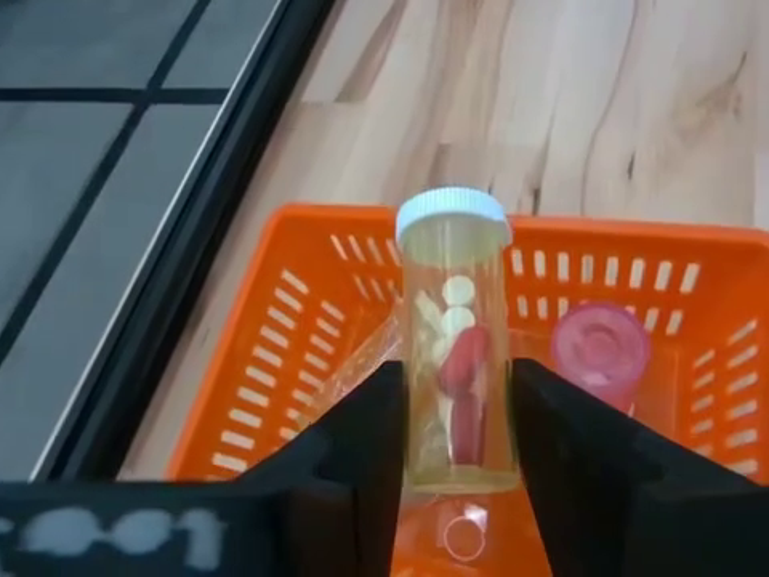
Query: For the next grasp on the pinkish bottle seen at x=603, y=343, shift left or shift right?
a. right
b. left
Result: a. right
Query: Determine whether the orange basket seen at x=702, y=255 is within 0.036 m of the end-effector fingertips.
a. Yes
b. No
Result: b. No
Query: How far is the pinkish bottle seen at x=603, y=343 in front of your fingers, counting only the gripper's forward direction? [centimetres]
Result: 1.4 cm.
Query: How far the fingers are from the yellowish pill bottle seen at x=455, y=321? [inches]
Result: 0.7 in.
